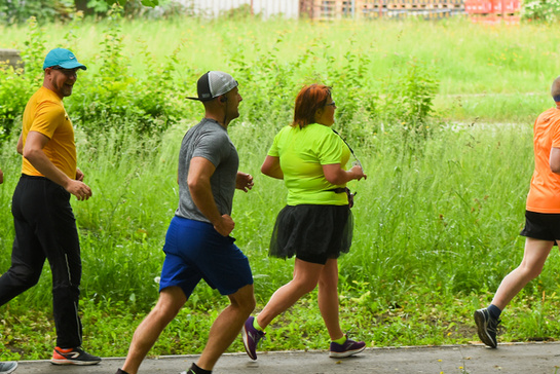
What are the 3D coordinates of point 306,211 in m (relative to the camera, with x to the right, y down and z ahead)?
(0.17, 0.15, 10.96)

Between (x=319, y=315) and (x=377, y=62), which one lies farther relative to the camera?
(x=377, y=62)

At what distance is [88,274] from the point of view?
536 inches

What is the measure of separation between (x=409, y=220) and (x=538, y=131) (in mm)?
4115

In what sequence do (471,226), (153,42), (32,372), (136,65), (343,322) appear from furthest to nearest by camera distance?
(153,42) > (136,65) > (471,226) > (343,322) > (32,372)

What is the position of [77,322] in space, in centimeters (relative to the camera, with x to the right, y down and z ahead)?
(-129, 86, 1117)

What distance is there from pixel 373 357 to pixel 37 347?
229 cm

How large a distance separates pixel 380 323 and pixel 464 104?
22517 millimetres

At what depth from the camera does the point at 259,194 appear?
17081mm

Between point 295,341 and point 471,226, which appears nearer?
point 295,341

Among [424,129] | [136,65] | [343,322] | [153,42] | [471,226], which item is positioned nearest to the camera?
[343,322]

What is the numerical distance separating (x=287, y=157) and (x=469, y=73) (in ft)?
111

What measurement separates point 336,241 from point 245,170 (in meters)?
7.69

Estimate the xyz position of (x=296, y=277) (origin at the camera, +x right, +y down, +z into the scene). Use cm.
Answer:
(11, 58, 1120)

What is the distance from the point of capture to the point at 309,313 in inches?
527

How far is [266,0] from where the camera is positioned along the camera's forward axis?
62952mm

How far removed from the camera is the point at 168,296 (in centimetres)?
933

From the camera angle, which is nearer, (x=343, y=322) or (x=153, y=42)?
(x=343, y=322)

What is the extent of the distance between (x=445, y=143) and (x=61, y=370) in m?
10.5

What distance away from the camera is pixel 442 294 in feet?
47.0

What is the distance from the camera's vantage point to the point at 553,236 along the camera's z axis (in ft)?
38.8

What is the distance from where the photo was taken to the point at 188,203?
9.19 meters

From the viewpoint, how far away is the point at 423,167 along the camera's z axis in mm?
18935
